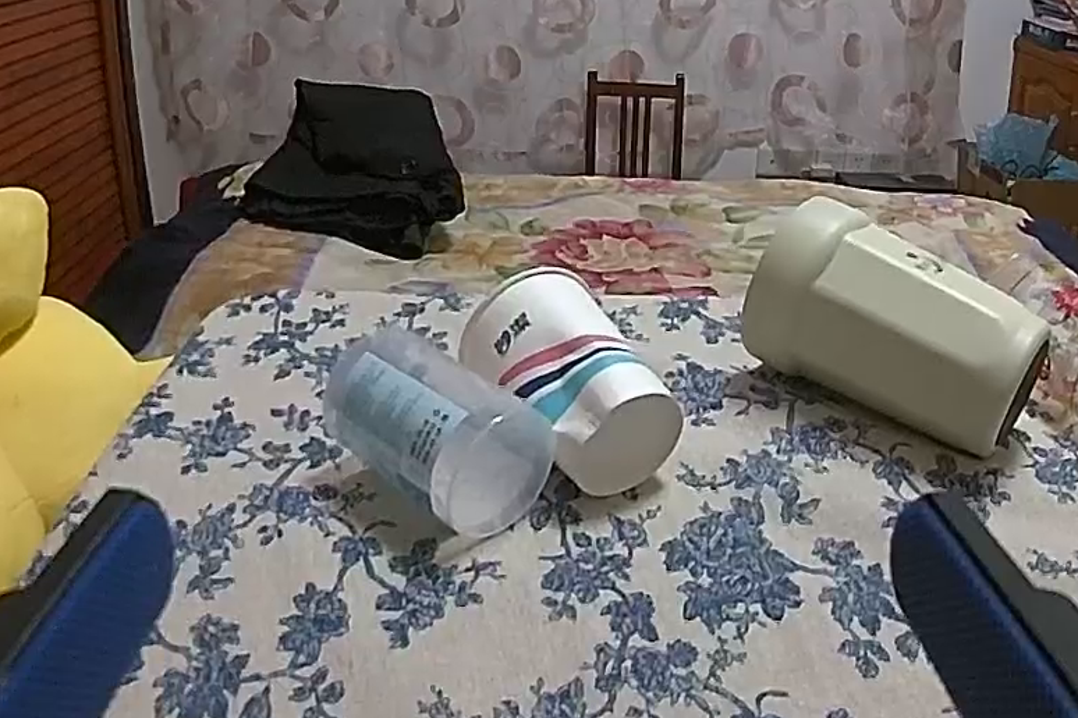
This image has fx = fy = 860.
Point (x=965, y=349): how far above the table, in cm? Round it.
~6 cm
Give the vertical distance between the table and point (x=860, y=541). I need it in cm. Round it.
~0 cm
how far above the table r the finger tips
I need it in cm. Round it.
~14 cm
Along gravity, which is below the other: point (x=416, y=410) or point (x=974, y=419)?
point (x=974, y=419)
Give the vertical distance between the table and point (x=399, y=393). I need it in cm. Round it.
~5 cm
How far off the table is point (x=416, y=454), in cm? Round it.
~4 cm
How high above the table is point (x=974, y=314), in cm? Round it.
~7 cm
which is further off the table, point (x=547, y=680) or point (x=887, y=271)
point (x=887, y=271)
